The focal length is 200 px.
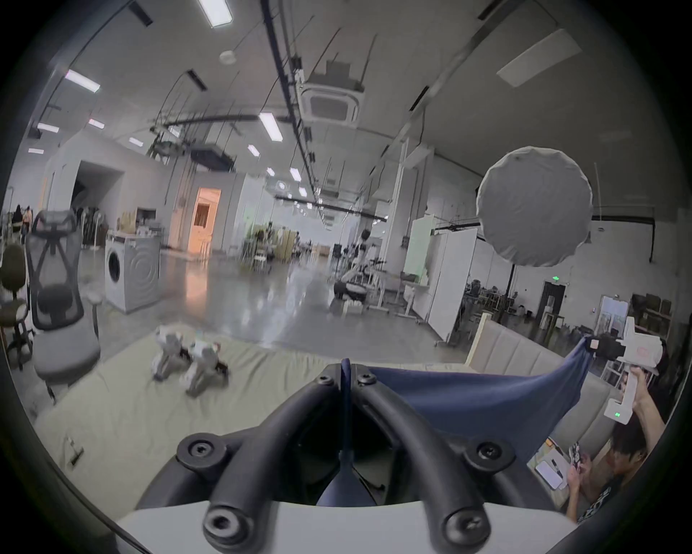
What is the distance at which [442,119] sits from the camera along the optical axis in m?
3.967

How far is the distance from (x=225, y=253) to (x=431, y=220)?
20.848ft

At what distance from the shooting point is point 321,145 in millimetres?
6842

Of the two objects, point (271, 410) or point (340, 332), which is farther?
point (340, 332)

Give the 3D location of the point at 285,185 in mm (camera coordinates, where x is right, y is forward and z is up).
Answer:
(-2377, 7315, 3598)

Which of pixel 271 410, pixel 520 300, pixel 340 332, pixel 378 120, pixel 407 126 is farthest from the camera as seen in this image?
pixel 520 300

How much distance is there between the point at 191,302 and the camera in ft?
7.820

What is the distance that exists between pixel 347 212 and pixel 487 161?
5323 mm

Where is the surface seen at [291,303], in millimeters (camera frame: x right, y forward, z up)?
(-969, 3499, -467)

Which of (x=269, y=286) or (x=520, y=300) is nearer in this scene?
(x=269, y=286)

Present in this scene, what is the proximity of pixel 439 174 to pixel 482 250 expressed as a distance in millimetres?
4695

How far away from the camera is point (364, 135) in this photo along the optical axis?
5.834 metres

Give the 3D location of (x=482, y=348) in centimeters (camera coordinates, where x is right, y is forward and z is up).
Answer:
(90.0, 111.3, -47.1)

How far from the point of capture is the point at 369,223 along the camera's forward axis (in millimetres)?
7403

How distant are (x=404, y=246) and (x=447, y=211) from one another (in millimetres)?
2702

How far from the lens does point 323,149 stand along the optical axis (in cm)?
717.6

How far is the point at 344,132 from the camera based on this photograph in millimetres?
5825

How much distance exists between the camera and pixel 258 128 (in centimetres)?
535.6

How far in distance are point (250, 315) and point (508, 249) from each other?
294.1cm

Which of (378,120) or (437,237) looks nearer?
(437,237)

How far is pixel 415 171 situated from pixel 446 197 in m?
1.778

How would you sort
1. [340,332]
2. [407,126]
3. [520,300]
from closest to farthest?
[340,332] → [407,126] → [520,300]

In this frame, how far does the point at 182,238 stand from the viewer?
577.3 cm
